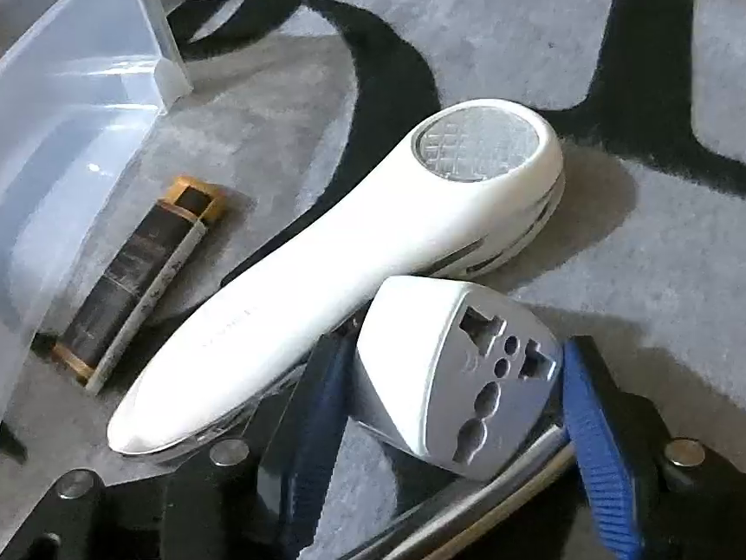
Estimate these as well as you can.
Prompt: To move the view from the dark tube over to the white travel adapter, should the camera pan right or left?
Response: right

Prompt: When the dark tube is dragged toward the photo's centre, which side of it leads, left or right?
Response: right

